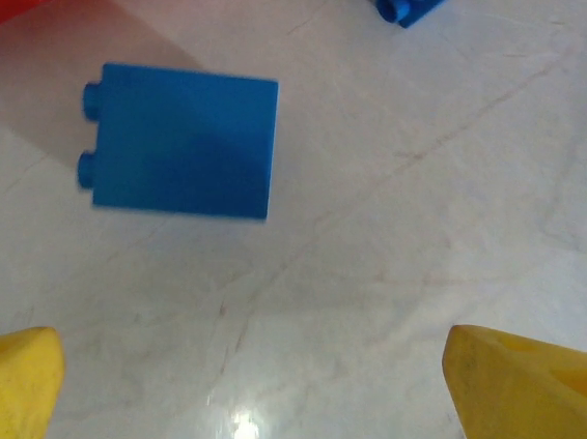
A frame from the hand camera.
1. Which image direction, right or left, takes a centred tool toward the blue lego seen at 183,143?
Left.
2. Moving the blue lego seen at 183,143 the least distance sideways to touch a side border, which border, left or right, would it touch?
Left.
